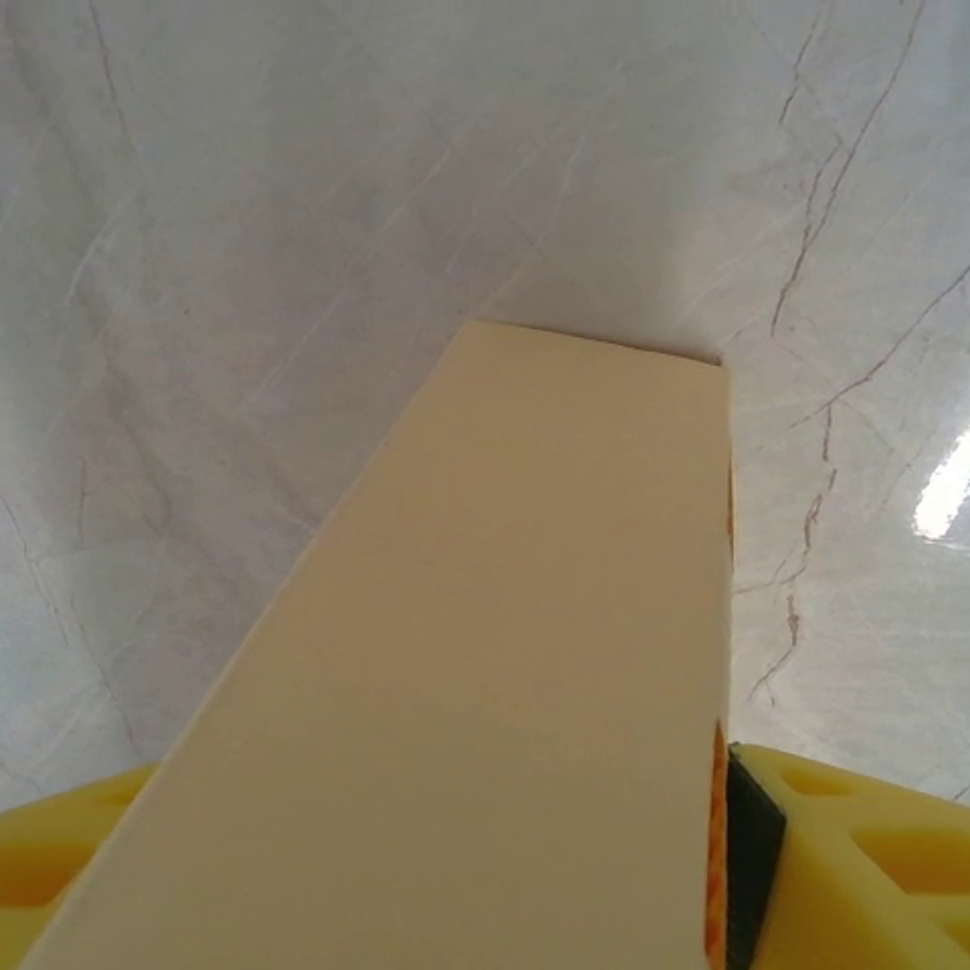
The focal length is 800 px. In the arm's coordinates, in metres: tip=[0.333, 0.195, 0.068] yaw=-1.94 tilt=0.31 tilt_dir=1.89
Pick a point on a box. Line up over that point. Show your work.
Box: pixel (508, 667)
Spot straight below the gripper: (546, 490)
Offset right in the image ≈ 0.005 m (measured parallel to the ground, though from here the point appears left of the landing spot)
Offset up in the image ≈ 0.028 m (measured parallel to the ground, though from here the point appears below the landing spot)
Image right, in the arm's axes = (cos(yaw), sin(yaw)) = (cos(-1.94), sin(-1.94)) = (-0.361, -0.933)
Image up, in the arm's axes = (-sin(yaw), cos(yaw)) = (0.933, -0.361)
Move = offset right * image right + offset up * image up = 0.005 * (-0.361, -0.933) + 0.028 * (0.933, -0.361) = (0.024, -0.015) m
Goal = tip + move = (0.333, 0.195) + (0.024, -0.015) = (0.357, 0.180) m
Distance to move = sqrt(0.024^2 + (-0.015)^2) = 0.028 m
Already lined up (within 0.02 m)? 0.028 >= 0.02, so no
